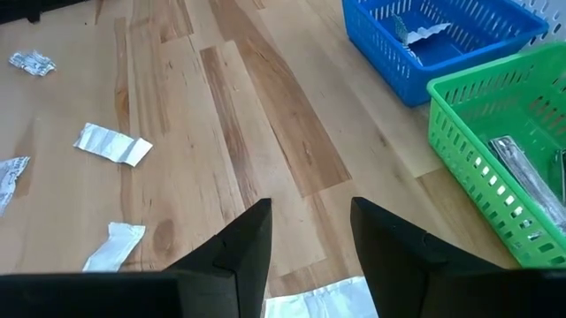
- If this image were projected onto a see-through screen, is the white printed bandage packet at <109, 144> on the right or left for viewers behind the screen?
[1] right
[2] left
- 1
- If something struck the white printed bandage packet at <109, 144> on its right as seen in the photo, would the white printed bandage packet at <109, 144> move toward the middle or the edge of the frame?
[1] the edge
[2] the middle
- 1
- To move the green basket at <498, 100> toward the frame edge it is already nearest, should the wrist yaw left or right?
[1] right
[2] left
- 2
